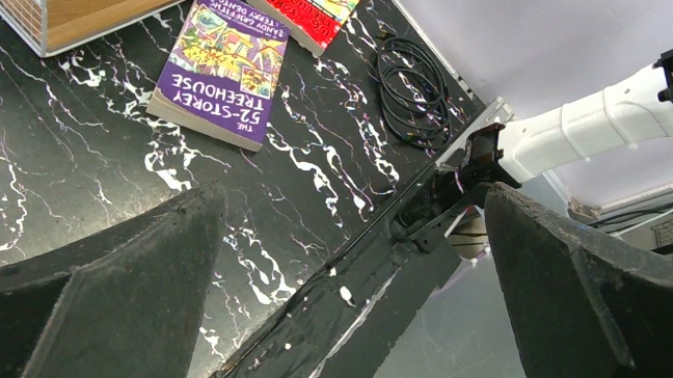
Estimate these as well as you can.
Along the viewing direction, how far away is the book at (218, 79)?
53 centimetres.
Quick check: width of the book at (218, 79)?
13 centimetres.
